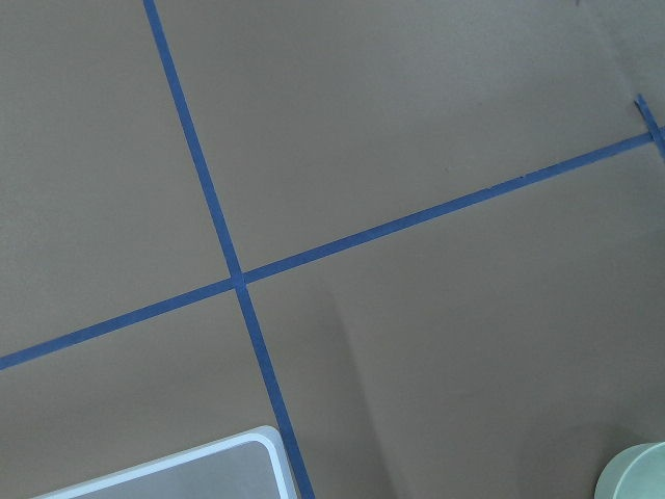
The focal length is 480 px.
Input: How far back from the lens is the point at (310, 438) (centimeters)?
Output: 38.5
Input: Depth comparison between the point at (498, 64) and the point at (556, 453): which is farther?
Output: point at (498, 64)
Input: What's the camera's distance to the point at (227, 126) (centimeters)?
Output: 43.5
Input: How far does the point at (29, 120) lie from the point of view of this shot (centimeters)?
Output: 43.3
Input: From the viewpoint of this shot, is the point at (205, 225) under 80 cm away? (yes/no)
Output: Yes
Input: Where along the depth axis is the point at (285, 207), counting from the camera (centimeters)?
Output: 42.1
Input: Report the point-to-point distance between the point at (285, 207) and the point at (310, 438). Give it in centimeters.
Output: 19.2
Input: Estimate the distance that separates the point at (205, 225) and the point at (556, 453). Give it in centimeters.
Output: 34.4
